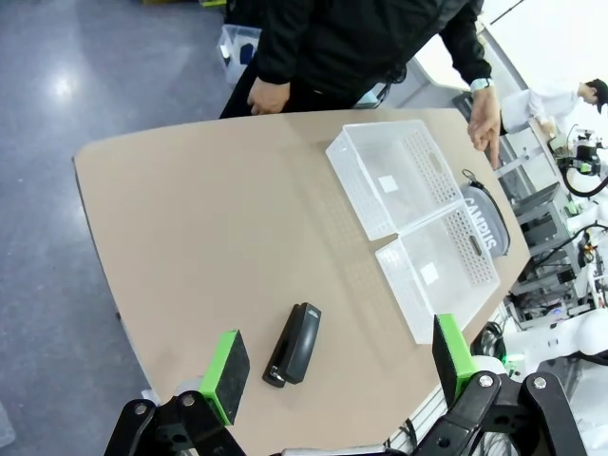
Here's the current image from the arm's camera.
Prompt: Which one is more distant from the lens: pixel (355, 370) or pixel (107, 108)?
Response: pixel (107, 108)

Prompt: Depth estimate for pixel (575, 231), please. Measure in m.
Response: approx. 2.00 metres

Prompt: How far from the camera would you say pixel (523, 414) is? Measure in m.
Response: approx. 0.08 metres

